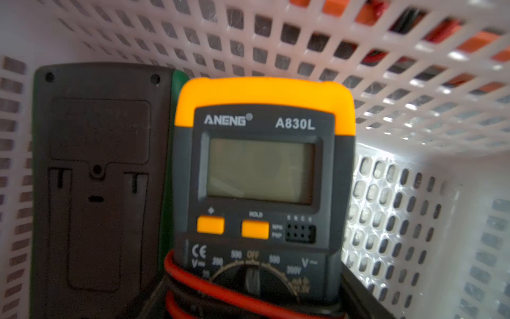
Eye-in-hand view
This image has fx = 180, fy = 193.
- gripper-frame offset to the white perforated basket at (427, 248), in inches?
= 5 right, then 1 down, then 1 forward
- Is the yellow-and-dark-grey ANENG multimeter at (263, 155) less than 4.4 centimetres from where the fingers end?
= No.
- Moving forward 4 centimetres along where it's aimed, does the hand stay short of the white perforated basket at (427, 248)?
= No.
